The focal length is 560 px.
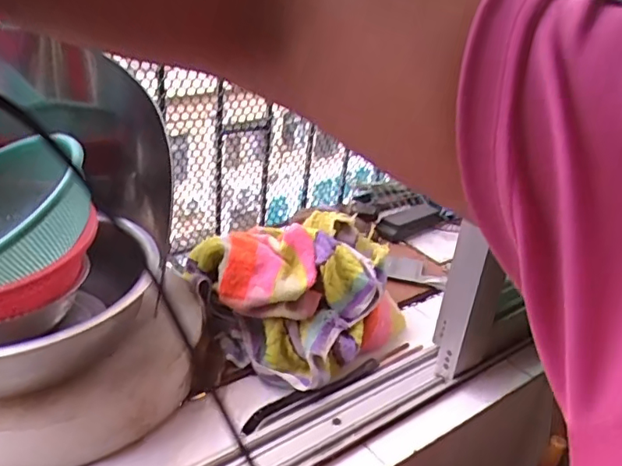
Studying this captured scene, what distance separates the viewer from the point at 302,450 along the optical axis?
66.8cm

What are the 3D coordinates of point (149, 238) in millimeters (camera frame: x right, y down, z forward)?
(-221, 7, 765)

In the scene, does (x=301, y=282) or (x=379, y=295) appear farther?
(x=379, y=295)

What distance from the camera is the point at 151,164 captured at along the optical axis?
82.6 centimetres

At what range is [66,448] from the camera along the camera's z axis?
60.3cm

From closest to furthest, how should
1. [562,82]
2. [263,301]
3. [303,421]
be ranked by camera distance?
[562,82], [303,421], [263,301]

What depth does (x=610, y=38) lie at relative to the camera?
16.9 centimetres

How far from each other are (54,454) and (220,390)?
234 mm

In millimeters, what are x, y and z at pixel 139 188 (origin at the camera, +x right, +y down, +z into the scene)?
(-264, -69, 861)

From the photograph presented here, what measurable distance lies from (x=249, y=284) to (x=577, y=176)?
657mm

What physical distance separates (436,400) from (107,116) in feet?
2.005

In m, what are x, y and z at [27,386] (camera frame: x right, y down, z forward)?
(-0.309, 0.168, 0.611)

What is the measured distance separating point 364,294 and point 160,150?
1.213 feet

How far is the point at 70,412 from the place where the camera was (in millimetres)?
607

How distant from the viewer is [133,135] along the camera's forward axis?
805 mm

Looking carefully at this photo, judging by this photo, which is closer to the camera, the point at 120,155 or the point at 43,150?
the point at 43,150

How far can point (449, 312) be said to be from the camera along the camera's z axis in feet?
2.724

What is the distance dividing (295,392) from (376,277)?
9.62 inches

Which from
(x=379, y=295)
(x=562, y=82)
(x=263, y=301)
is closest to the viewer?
(x=562, y=82)

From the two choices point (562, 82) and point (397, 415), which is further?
point (397, 415)

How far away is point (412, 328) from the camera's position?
0.953 meters

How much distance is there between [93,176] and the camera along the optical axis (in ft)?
2.853

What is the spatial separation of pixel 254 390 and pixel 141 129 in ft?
1.308
